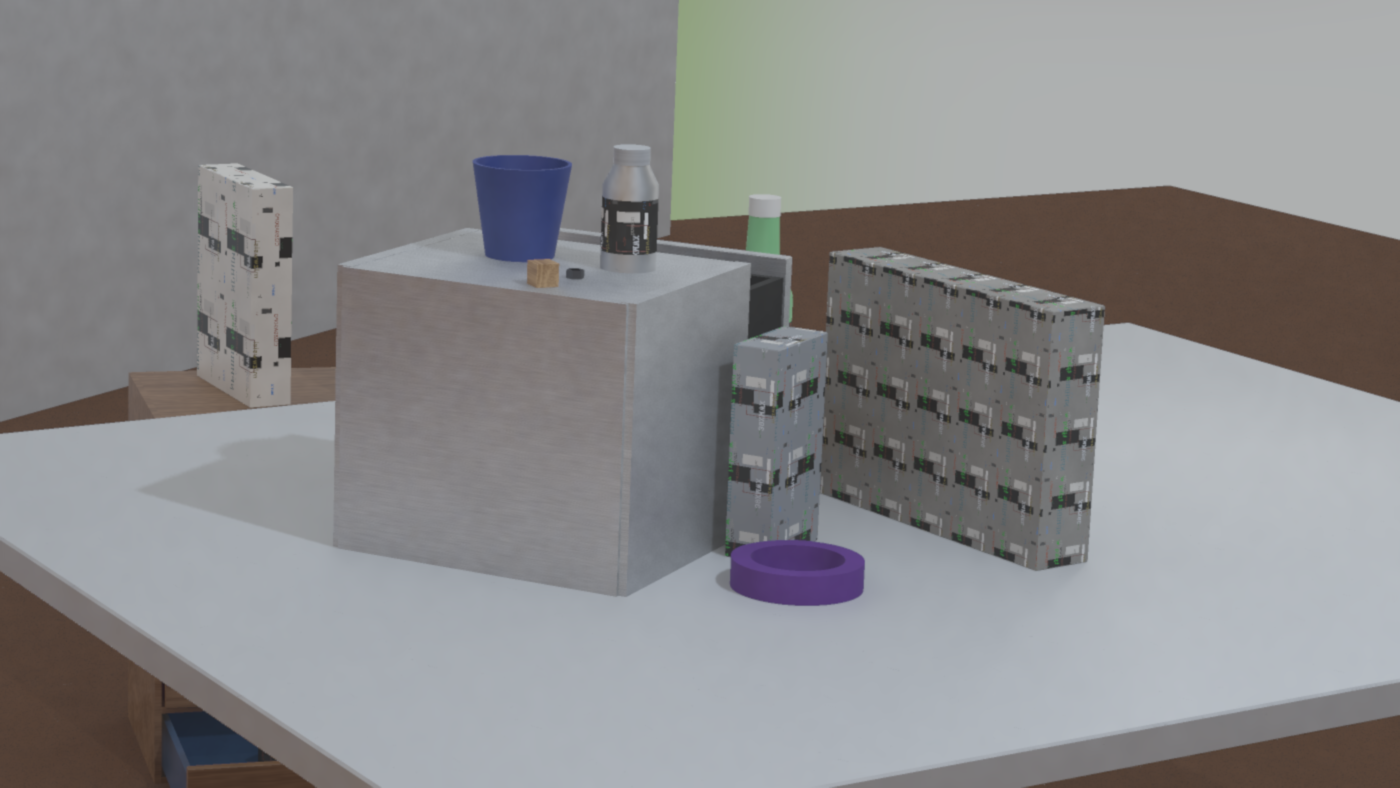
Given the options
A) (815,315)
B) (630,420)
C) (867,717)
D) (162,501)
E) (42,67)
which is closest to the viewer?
(867,717)

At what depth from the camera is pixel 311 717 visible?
225.8 cm

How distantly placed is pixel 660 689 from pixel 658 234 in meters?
5.635

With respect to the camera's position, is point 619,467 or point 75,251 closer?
point 619,467

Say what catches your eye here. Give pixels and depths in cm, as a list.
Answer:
- box (962, 404): 274.7 cm

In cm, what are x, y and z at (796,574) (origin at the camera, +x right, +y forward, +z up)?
(7.5, 256.8, -14.1)

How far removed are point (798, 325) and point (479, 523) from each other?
4.395 m

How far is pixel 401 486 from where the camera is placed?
264.0 centimetres

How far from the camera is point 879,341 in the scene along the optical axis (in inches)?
111.28

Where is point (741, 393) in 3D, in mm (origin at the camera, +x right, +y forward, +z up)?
(34, 2665, 0)

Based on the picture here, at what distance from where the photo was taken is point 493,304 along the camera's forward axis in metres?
2.572

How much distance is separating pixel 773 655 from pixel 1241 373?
3.893 ft

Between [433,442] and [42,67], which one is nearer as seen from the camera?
[433,442]

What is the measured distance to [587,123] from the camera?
757.2 centimetres

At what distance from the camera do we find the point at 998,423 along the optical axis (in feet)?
8.898

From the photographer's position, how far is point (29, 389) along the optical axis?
5.926 metres

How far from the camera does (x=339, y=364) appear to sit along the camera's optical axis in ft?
8.689

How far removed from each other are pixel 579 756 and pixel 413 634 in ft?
0.965
